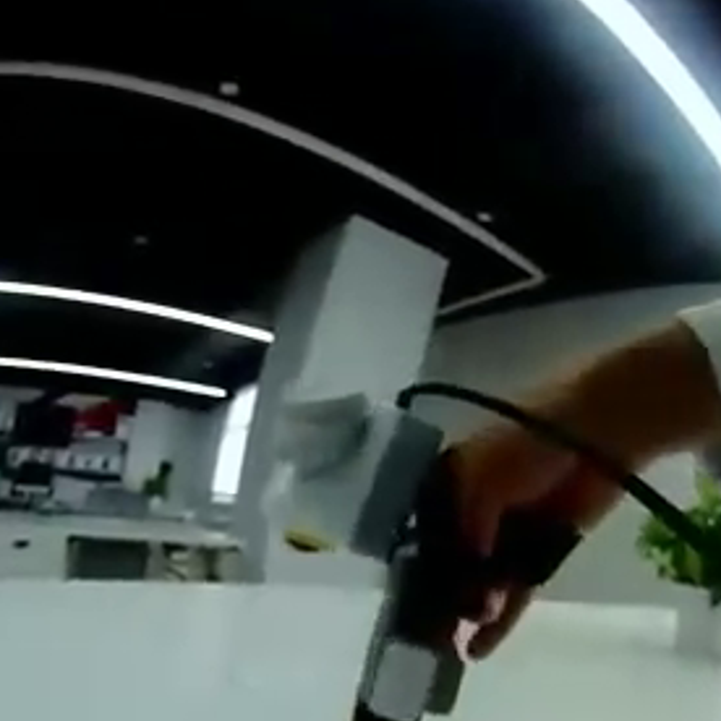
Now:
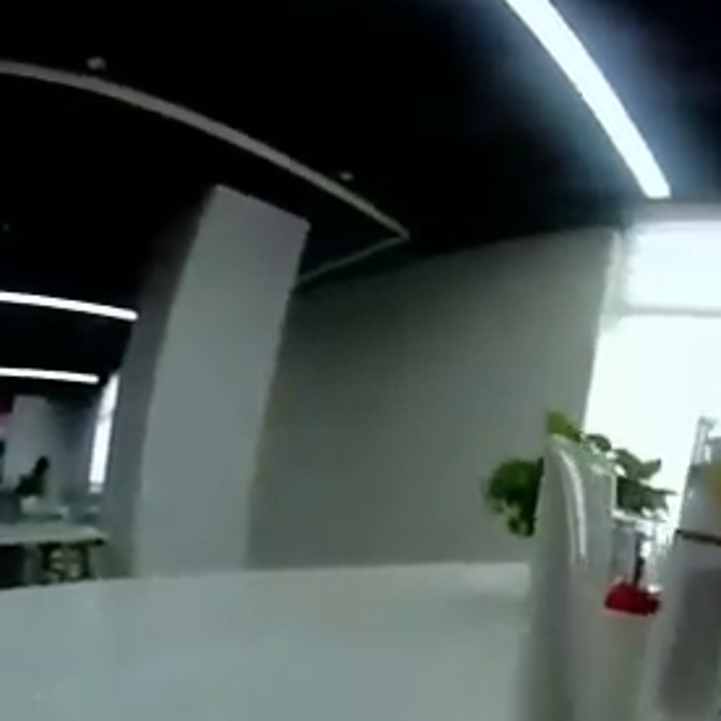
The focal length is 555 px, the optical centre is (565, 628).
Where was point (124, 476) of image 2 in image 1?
[257, 489]
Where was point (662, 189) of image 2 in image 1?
out of view
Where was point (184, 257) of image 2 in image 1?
[324, 285]
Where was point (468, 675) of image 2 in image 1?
[644, 704]
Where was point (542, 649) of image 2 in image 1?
out of view
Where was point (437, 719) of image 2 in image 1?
out of view
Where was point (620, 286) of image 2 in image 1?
out of view
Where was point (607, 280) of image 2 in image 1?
out of view
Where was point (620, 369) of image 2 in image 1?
out of view
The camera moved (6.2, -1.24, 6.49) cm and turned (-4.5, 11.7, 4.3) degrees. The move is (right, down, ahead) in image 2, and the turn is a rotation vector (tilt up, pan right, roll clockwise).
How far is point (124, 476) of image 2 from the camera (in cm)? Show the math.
Same point in image 1: (257, 489)
Lens distortion: too large to triangulate
Depth by eye ≈ 213.7 cm
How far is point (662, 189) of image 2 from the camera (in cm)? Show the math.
Same point in image 1: out of view, so can't triangulate
Depth by eye ≈ 192.0 cm
